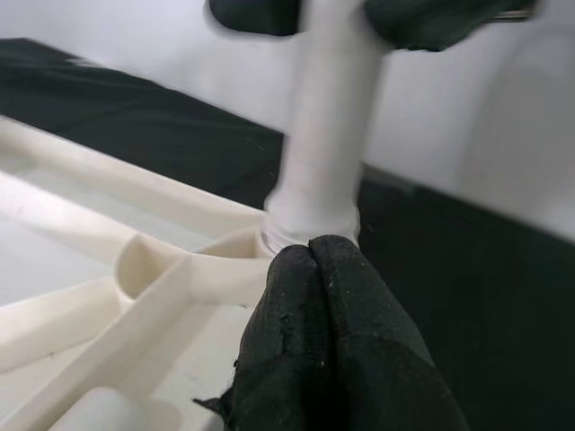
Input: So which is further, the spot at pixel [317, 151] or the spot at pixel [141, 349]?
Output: The more distant is the spot at pixel [317, 151].
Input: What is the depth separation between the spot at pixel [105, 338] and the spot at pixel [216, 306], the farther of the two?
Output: Around 4.7cm deeper.
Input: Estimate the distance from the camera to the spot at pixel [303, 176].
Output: Somewhere near 20.3cm.
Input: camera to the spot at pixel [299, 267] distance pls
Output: 7.8cm from the camera.
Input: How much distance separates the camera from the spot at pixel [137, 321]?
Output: Close to 15.2cm.
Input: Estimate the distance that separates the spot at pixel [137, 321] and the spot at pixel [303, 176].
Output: Straight line: 10.9cm.
